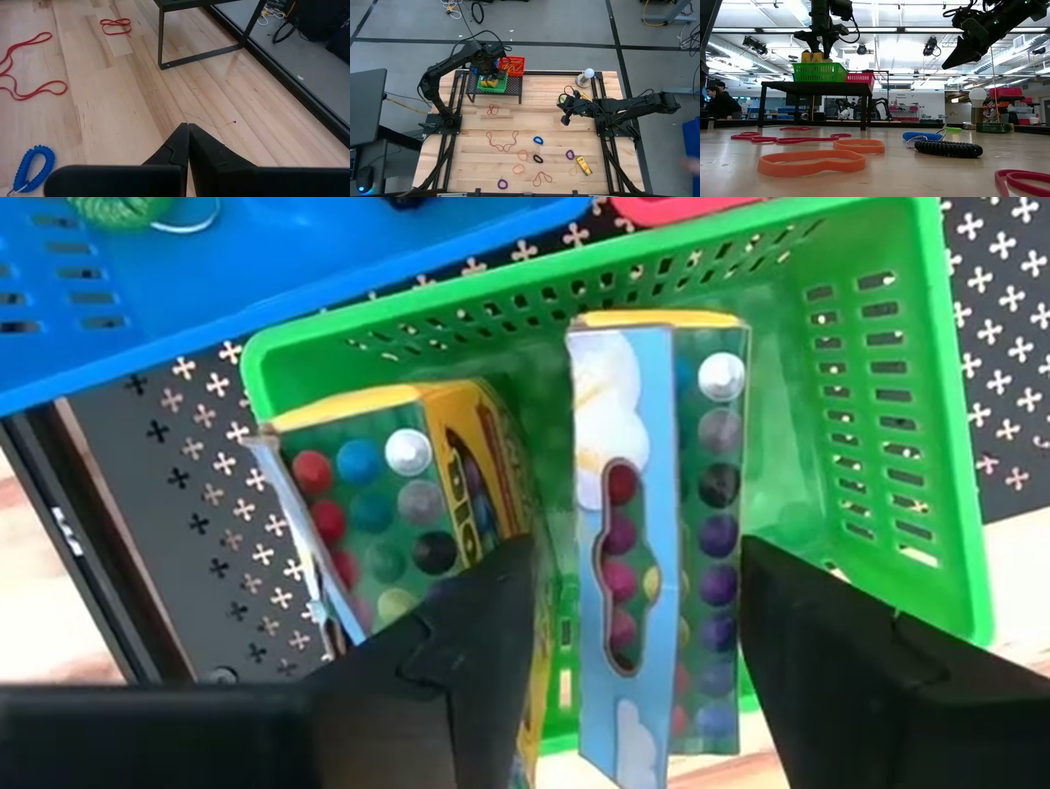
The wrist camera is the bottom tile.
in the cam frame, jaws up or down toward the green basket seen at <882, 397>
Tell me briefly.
Up in the wrist-cam view.
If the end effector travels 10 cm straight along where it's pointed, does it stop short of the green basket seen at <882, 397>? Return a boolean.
false
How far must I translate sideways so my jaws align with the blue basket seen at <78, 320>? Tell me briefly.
I'd say 14.9 cm left.
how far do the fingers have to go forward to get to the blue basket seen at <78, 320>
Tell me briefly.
I'd say 7.5 cm.
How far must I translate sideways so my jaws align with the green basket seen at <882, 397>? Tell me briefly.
Estimate: 6.2 cm right.
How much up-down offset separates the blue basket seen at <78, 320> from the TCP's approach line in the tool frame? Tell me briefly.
Approximately 3.4 cm up.
